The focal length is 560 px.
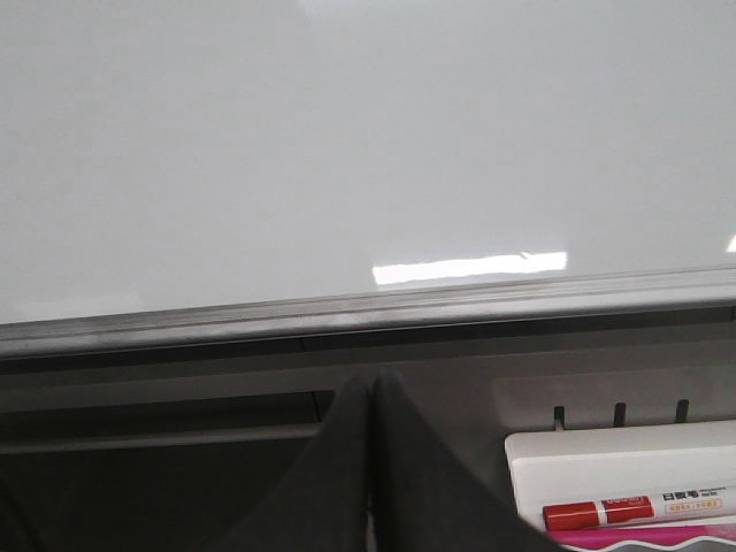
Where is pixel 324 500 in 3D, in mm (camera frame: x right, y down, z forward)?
(-6, 30, 71)

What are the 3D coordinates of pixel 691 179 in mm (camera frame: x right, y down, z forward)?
(166, -44, 296)

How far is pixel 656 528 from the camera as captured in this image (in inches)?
13.15

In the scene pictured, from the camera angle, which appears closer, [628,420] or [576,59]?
[576,59]

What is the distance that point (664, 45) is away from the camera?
0.297 metres

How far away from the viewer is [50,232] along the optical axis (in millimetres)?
346

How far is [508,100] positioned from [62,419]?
0.376 metres

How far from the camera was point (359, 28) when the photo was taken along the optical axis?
32.2 centimetres

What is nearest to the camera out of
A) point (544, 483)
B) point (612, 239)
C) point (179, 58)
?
point (612, 239)

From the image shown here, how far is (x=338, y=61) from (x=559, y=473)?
0.302 metres

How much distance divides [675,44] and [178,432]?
0.400m

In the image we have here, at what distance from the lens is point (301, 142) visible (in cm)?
32.6

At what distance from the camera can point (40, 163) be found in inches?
13.71

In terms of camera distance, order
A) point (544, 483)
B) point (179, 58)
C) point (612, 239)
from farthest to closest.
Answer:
point (544, 483) → point (179, 58) → point (612, 239)

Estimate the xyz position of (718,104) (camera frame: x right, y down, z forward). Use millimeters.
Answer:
(179, -83, 295)

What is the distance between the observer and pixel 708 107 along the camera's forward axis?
0.967 feet

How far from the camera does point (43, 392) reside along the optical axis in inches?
15.02

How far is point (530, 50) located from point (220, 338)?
23.4cm

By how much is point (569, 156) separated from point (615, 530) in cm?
22.2

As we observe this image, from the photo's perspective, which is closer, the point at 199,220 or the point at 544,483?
the point at 199,220

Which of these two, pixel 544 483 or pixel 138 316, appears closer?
pixel 138 316

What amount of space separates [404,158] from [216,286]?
132mm

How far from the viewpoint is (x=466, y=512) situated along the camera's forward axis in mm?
68
